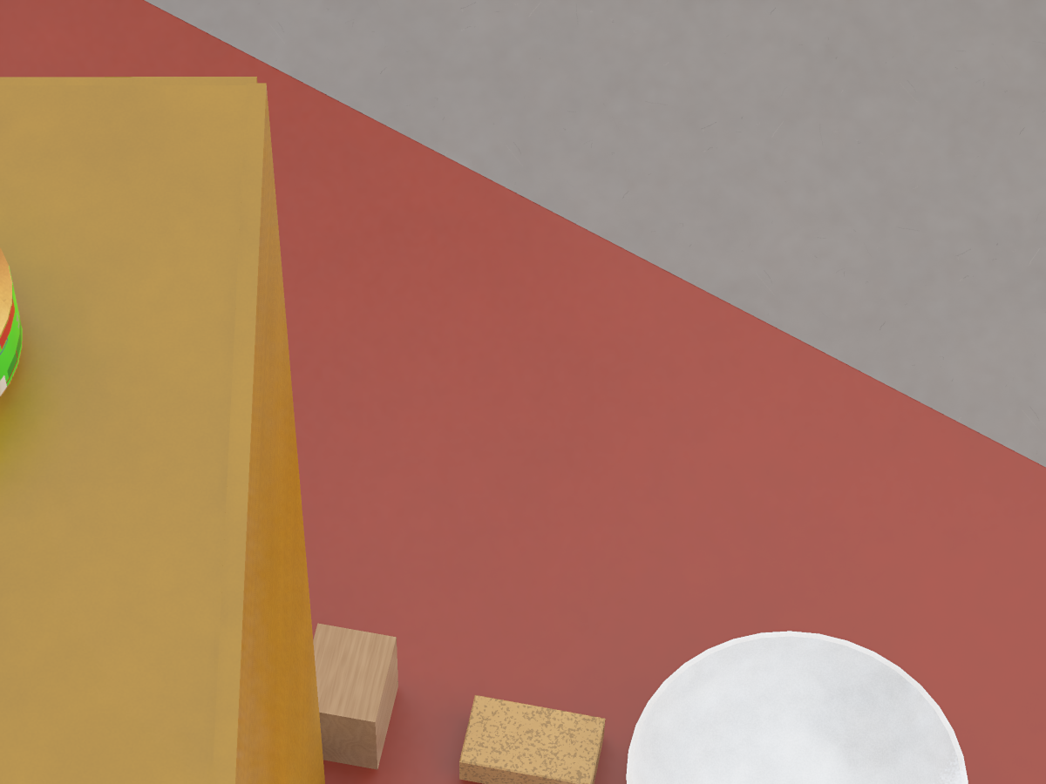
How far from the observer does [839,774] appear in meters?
1.542

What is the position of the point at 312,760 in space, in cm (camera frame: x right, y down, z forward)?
(-9.8, 17.2, 139.5)

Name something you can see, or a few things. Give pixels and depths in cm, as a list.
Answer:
- box (529,745): 153.1 cm

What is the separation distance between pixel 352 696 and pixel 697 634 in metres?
0.199

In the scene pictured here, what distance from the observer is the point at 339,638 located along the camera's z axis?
5.019ft

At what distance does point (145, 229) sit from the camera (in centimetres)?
103.6

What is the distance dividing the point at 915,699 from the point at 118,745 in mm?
679

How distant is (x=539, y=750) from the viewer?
1530 millimetres

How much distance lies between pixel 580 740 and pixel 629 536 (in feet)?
0.460

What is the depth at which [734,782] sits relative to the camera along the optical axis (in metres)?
1.539

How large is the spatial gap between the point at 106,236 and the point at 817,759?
0.640 metres

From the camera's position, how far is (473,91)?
8.806ft

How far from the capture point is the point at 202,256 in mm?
1030

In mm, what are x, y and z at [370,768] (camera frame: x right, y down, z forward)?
(-79, 195, 1545)

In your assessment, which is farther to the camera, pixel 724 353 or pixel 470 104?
pixel 470 104

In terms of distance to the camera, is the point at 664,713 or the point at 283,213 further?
the point at 283,213

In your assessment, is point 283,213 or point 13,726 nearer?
point 13,726

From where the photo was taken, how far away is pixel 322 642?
1.528 meters
